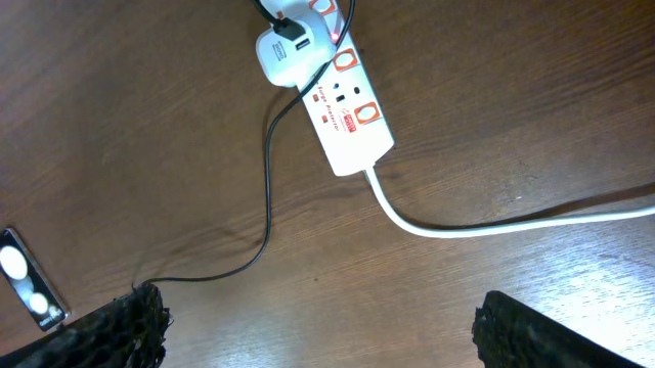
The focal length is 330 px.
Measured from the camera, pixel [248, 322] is 0.426 meters away.
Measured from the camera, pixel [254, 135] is 0.379 meters away.
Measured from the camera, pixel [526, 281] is 0.331 meters away.
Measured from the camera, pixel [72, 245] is 0.486 meters away.
